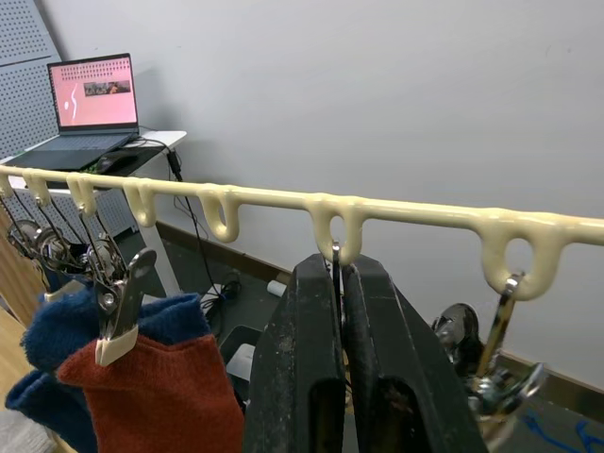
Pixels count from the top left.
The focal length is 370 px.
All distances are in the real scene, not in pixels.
Query: need distance the spot at (587, 421) to the spot at (378, 347)
Roughly is fine.
Result: Approx. 111 centimeters.
Query: what depth is the spot at (80, 64) at
Roughly is fine.
Result: Approx. 107 centimeters.
Query: What's the z-distance of the spot at (587, 421) from the camera? Roughly is fine.
Result: Approx. 85 centimeters.
Query: Distance from camera: which is greater, the spot at (464, 63) or the spot at (294, 319)?
Result: The spot at (464, 63).
Query: Tell me the distance between the spot at (125, 343) and the spot at (80, 64). Roughly is fine.
Result: Approx. 120 centimeters.
Query: Checking: how far is the spot at (70, 302) from my camera right now? Roughly is fine.
Result: Approx. 18 centimeters.
Query: Estimate the camera's range to the spot at (125, 343). Roughly is fine.
Result: Approx. 16 centimeters.
